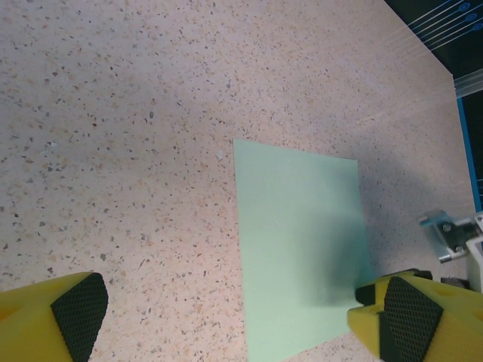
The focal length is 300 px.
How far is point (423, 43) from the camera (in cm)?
65.0
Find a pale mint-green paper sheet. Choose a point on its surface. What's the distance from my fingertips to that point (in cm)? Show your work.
Where the fingertips would meet: at (245, 288), depth ≈ 9.3 cm
Pale mint-green paper sheet: at (303, 229), depth ≈ 29.2 cm
Ahead = object depth - fingertip depth = 29.2 - 9.3 = 19.9 cm
Right of the fingertips ≈ 6.0 cm
Down from the fingertips ≈ 1.5 cm
Distance = √(ahead² + right² + down²) = √(19.9² + 6.0² + 1.5²) = 20.8 cm
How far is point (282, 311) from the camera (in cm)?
25.6
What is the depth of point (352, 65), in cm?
42.5
